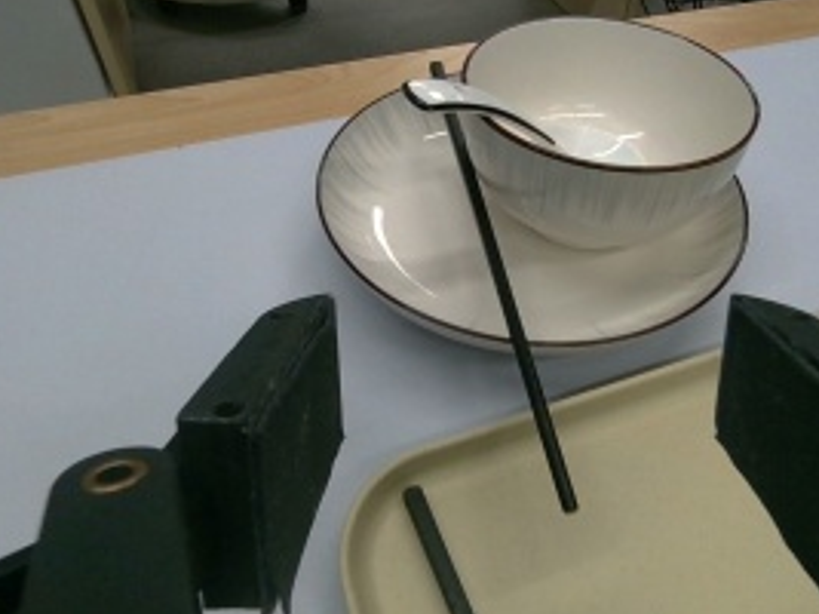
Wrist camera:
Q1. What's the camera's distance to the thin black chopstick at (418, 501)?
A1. 21.0 centimeters

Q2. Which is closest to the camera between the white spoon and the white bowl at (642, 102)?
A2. the white spoon

